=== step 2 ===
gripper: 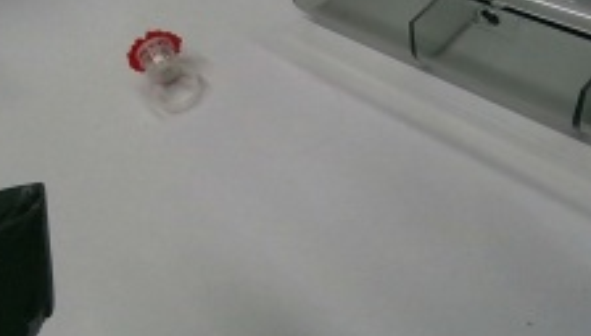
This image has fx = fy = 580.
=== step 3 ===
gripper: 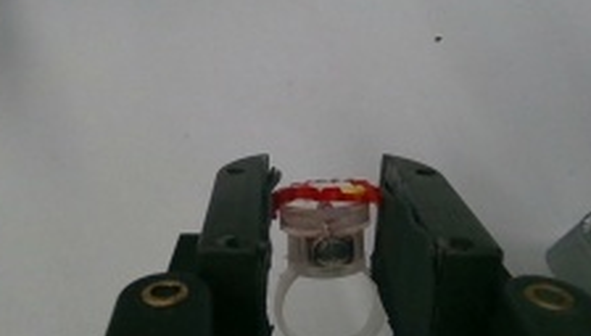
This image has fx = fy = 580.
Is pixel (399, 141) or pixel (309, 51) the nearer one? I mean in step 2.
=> Pixel (399, 141).
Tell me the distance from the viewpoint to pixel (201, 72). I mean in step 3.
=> 18.3 cm.
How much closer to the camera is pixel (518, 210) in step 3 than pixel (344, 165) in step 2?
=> 4.3 cm.
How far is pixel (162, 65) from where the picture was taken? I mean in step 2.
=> 23.3 cm.
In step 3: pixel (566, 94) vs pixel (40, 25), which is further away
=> Pixel (40, 25).
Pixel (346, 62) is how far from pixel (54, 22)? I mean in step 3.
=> 10.7 cm.
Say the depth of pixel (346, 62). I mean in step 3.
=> 17.5 cm.
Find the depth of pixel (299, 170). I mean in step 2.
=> 19.8 cm.
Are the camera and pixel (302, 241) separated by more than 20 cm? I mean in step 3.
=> No.
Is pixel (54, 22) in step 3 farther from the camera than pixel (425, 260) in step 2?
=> Yes.
